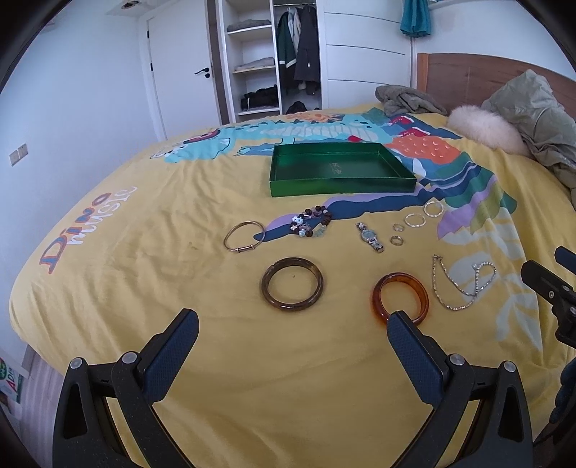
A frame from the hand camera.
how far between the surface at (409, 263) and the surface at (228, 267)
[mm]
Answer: 252 millimetres
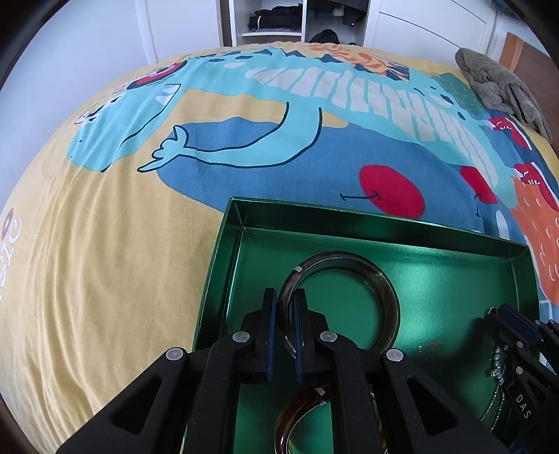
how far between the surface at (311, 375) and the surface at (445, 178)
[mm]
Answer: 225 millimetres
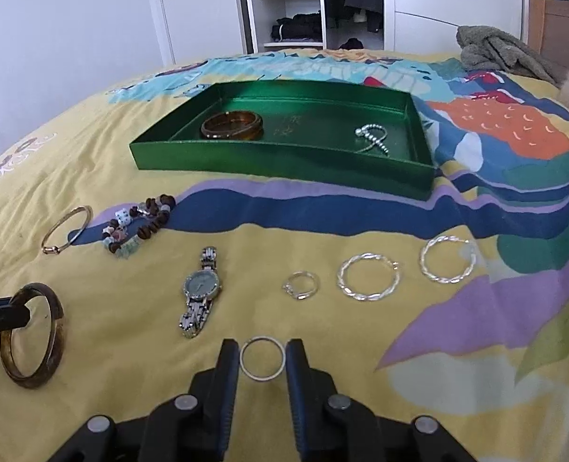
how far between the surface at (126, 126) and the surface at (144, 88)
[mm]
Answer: 322 millimetres
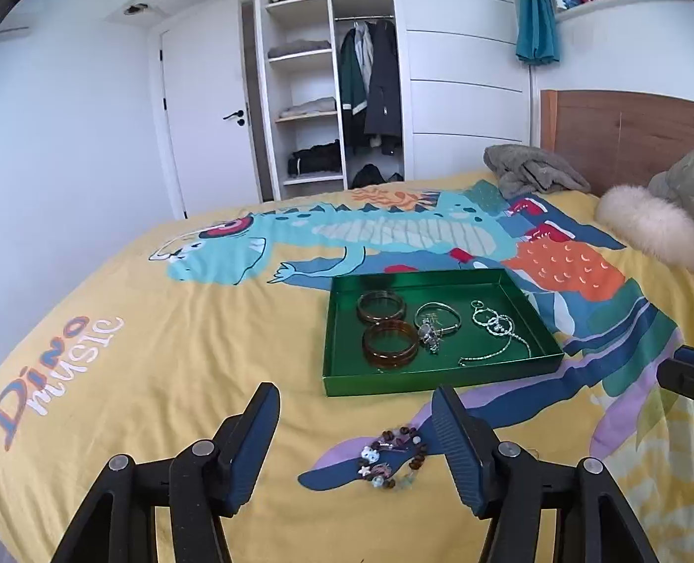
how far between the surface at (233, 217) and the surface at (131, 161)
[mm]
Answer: 1505 millimetres
